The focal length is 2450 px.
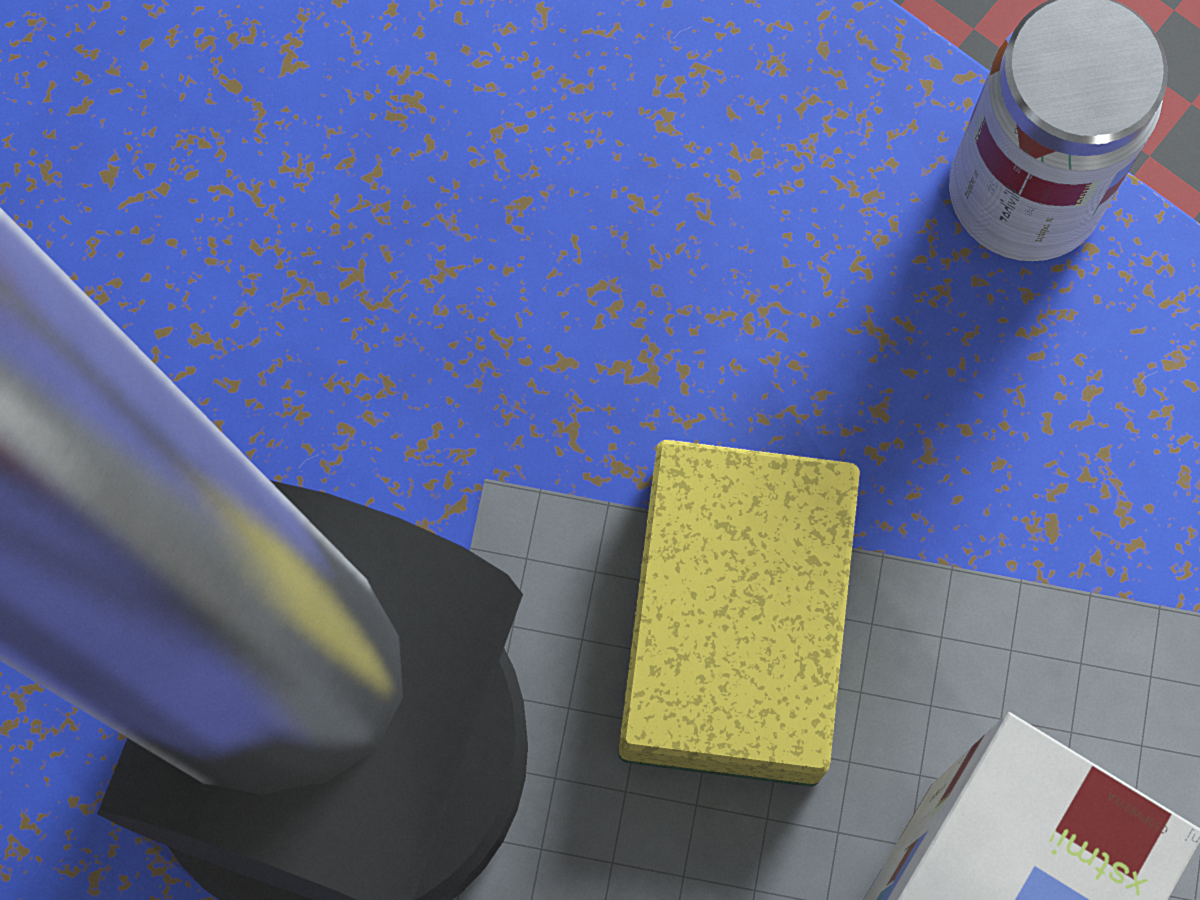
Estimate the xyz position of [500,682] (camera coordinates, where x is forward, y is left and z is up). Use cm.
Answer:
(86.4, 3.5, -8.2)

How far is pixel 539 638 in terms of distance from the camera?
904 millimetres

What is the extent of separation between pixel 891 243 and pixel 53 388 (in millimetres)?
505

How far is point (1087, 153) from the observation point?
84.3 centimetres

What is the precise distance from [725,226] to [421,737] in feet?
0.918

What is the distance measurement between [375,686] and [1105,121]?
320 millimetres

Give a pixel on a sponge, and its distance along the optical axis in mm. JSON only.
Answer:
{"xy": [740, 614], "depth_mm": 872}

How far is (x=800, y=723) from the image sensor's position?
862mm

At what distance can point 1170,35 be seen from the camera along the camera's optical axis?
1.979 meters

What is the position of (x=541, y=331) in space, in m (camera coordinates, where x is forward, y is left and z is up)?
(0.936, 0.022, 0.045)

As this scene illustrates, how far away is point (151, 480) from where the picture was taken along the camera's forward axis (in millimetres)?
553

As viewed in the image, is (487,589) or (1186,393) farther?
(1186,393)

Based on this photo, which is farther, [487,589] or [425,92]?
[425,92]

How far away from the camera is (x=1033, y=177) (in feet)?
2.843

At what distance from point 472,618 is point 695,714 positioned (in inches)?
4.91

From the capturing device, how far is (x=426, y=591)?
75.7 cm

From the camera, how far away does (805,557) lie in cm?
87.8

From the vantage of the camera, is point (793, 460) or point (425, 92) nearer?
point (793, 460)
